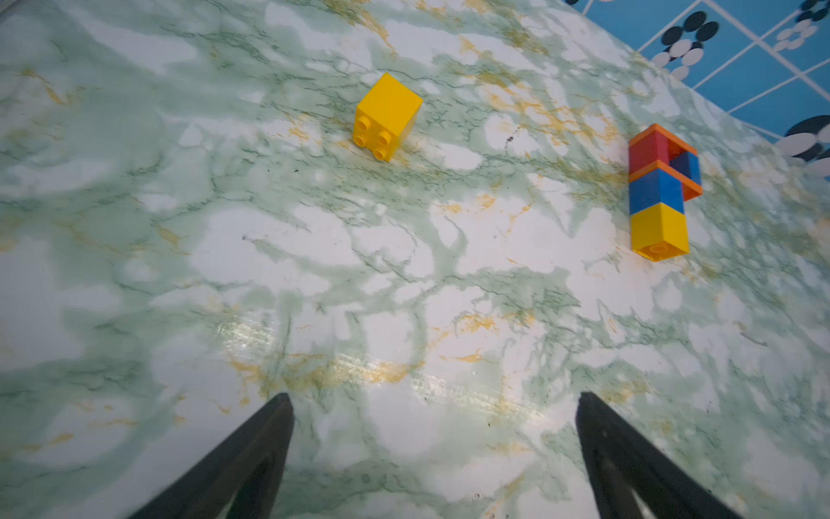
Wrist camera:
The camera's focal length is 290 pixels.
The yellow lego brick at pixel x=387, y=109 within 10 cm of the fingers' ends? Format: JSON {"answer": false}
